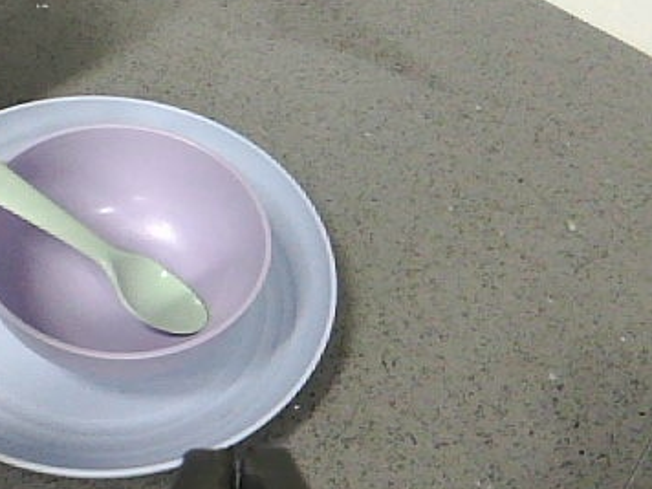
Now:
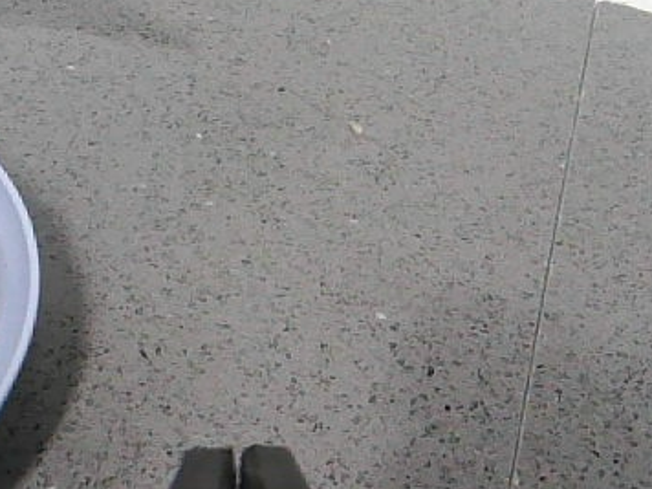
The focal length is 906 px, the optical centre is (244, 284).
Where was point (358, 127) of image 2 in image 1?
[572, 224]
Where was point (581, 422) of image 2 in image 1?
out of view
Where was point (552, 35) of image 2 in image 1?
out of view
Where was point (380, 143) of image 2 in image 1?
[586, 241]
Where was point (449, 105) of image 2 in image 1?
[651, 219]
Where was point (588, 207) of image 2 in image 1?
out of view
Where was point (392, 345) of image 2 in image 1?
[555, 399]
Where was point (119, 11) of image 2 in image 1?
[411, 91]
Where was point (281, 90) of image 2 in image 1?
[520, 181]
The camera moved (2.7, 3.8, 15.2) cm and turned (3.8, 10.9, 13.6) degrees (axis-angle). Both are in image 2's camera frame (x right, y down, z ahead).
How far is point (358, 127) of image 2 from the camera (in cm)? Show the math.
Same point in image 1: (572, 224)
Lens distortion: small
Without the rotation = (572, 224) rotated by (-3.8, -10.9, -13.6) degrees = (373, 233)
Disparity in y = 233 - 127 = 106 px
Pixels from centre = 233 - 284 = -51 px
Depth = (focal length × move down - pixels from centre × move ahead) / disparity = (906 × 3.8 - (-51) × 15.2) / 106 = (3442.8 - (-775.2)) / 106 = 4218 / 106 = 39.8 cm
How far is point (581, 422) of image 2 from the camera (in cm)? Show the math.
Same point in image 1: out of view, so can't triangulate
Estimated depth ≈ 29.1 cm
